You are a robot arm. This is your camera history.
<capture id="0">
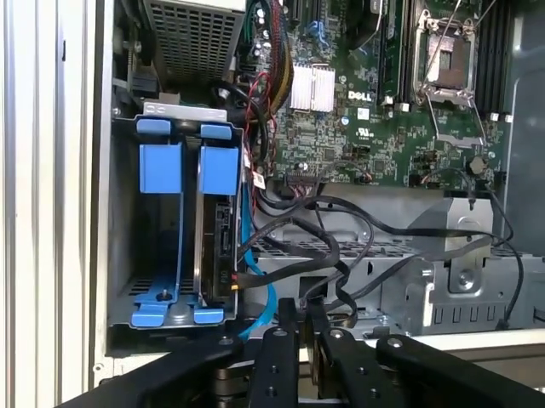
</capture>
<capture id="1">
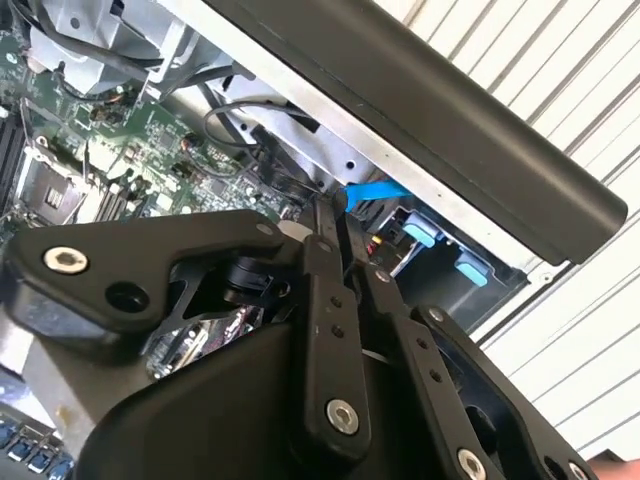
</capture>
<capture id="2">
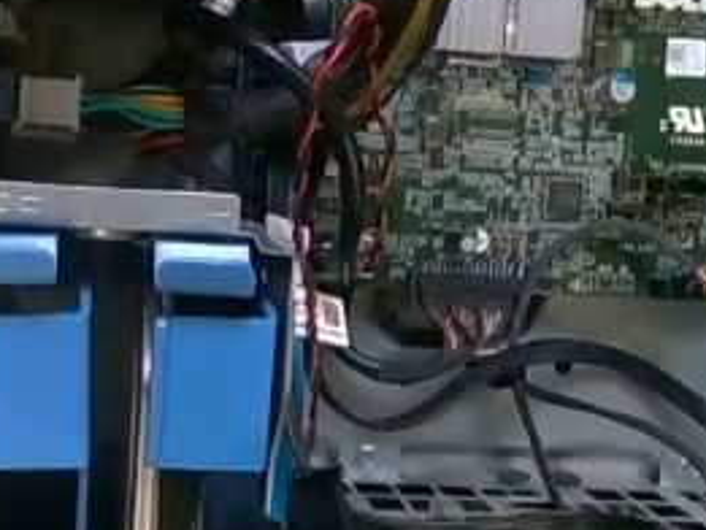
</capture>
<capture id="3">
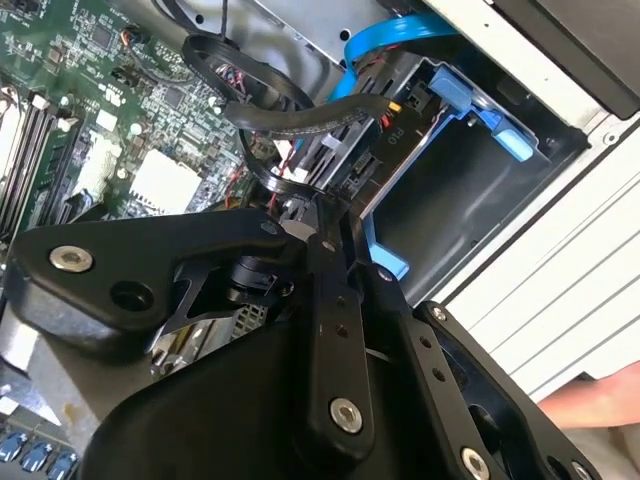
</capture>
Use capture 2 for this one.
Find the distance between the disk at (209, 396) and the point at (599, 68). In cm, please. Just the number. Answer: 20.1
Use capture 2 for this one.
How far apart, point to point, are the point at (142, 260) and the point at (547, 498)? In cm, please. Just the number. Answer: 19.6
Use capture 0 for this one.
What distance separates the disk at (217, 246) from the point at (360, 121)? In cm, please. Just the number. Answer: 23.1
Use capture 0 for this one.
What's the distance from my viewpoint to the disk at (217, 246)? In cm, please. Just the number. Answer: 19.6
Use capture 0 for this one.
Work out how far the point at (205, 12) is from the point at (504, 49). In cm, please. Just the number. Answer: 37.6
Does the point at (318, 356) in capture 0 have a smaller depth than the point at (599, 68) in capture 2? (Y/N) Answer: Y.
